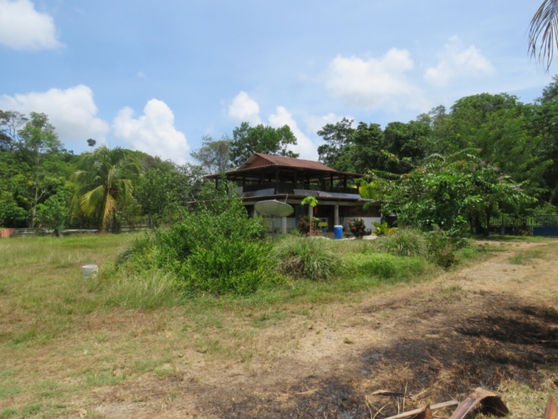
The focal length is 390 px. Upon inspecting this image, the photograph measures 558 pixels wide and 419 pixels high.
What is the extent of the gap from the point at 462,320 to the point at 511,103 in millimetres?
35436

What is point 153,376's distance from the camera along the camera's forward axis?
3.82 m

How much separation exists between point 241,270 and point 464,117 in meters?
24.1

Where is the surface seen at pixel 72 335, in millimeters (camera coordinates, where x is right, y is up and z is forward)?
(-2735, -1674, 5226)

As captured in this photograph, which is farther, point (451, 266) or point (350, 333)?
point (451, 266)

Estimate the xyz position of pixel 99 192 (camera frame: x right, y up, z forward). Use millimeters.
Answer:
(-12473, 1214, 27339)

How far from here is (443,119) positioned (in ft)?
101

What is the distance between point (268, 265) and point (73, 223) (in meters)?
26.0

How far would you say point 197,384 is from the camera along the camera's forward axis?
11.9ft

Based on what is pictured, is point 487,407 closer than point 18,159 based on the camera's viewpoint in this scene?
Yes

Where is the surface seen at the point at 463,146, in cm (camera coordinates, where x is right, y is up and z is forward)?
(1165, 394, 2458)

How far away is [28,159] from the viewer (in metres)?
31.3

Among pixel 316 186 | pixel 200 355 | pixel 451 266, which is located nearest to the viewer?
pixel 200 355

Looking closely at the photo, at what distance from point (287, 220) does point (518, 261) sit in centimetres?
1401

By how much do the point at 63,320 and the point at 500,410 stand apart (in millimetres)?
5715

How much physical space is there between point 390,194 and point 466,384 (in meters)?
12.3

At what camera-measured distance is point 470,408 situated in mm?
2935

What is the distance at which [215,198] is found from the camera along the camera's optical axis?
466 inches

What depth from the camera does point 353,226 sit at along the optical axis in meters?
22.3

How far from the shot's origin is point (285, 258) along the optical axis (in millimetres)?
9195

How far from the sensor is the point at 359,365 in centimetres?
405

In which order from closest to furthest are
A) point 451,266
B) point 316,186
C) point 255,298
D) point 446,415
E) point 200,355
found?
point 446,415
point 200,355
point 255,298
point 451,266
point 316,186

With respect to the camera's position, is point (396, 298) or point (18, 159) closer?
point (396, 298)
